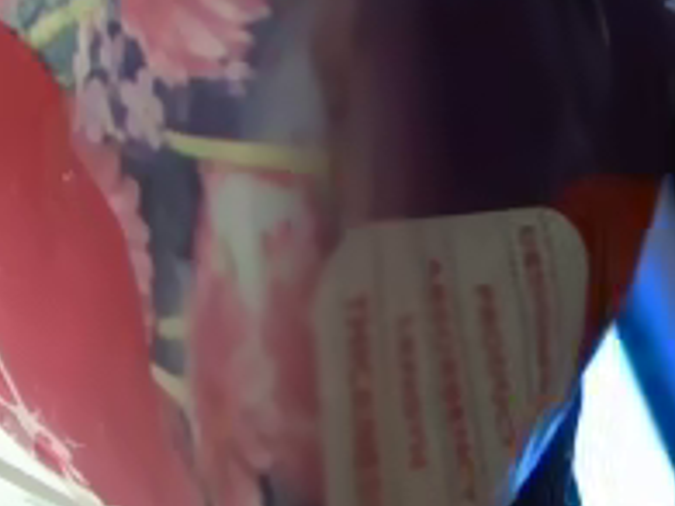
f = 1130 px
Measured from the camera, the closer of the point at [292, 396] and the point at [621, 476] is the point at [292, 396].
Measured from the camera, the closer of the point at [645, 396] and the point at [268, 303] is the point at [268, 303].
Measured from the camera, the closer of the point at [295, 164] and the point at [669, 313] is the point at [295, 164].
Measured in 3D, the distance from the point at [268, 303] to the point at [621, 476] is 4.1 inches.
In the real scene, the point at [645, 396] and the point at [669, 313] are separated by 0.5 inches, point to point.
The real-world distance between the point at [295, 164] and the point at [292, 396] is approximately 0.5 inches.
